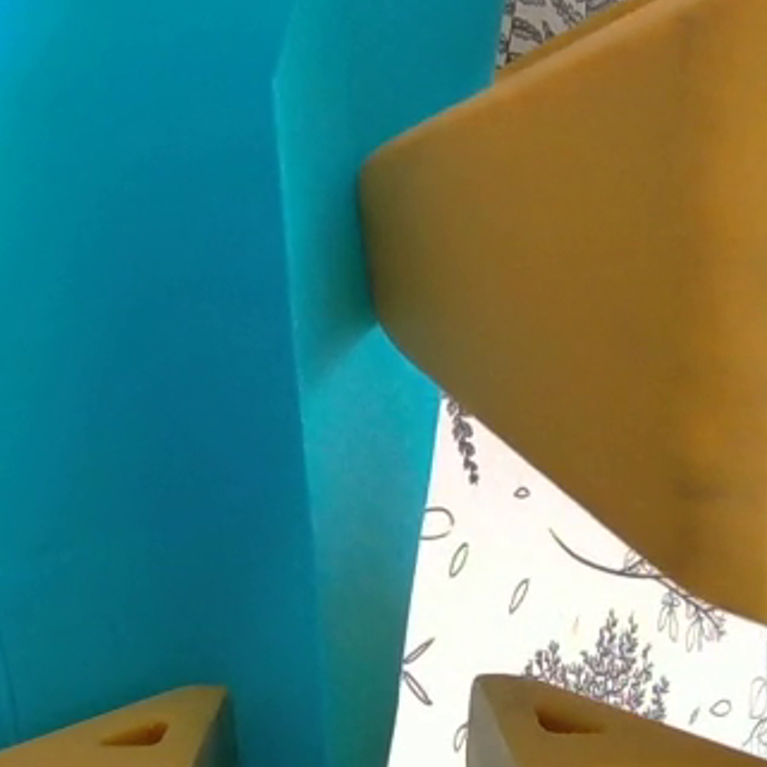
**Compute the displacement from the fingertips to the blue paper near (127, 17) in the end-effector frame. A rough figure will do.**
0.02 meters left, 0.07 meters up, 0.01 meters forward

